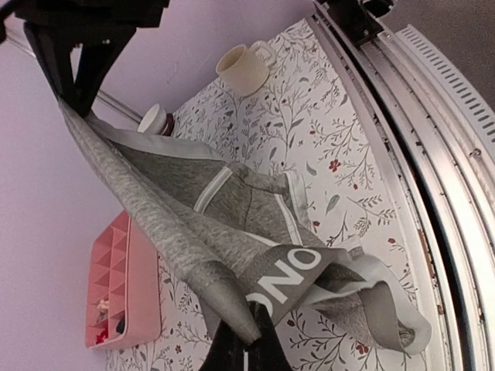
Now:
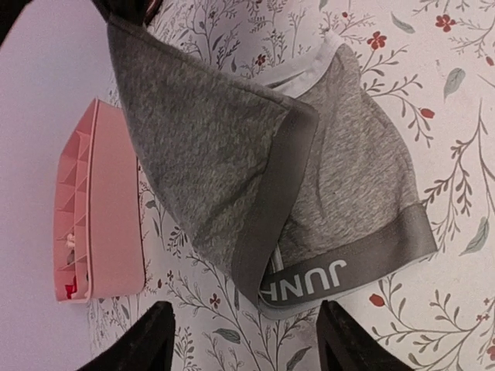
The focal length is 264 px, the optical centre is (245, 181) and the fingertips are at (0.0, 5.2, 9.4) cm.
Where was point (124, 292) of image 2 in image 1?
[146, 336]
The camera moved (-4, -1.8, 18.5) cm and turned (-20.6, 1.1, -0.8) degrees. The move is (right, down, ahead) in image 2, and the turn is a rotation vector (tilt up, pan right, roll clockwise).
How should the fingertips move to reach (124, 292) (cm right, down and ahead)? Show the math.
Match in image 1: (146, 336)
Lens distortion: too large to triangulate
Estimated depth ~ 29.0 cm
Right of the camera ~ -15.3 cm
Down from the camera ~ 14.0 cm
From the fingertips = (right, down, depth) - fingertips = (-15.3, 14.0, 29.0) - (0.0, 5.2, 9.4) = (-15.3, 8.8, 19.6) cm
Is that point where the fingertips would close? no
